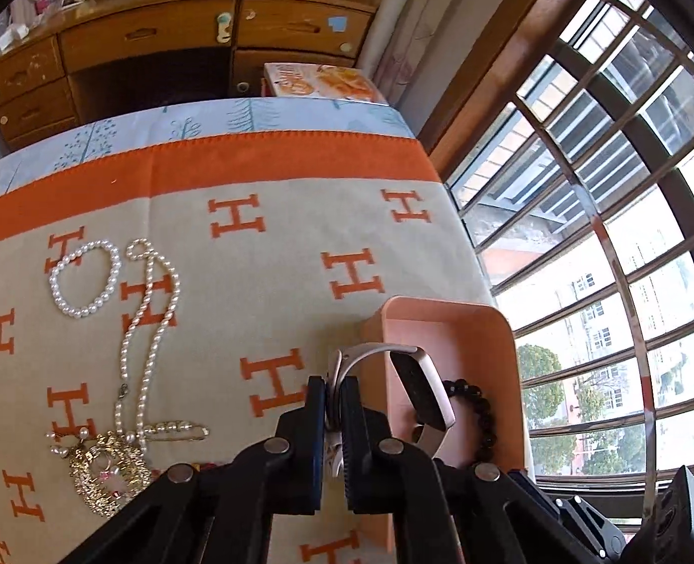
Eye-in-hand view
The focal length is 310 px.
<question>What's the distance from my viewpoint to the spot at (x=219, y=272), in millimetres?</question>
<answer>230 mm</answer>
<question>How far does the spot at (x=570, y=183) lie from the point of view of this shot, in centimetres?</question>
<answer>45.4 cm</answer>
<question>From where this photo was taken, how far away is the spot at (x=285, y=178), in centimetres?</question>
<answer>28.9 cm</answer>
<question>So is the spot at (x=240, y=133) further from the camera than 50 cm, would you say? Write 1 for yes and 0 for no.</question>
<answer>0</answer>
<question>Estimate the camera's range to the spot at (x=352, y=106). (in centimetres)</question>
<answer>38.3 cm</answer>
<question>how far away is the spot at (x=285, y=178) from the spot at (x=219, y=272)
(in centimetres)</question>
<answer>11.9 cm</answer>
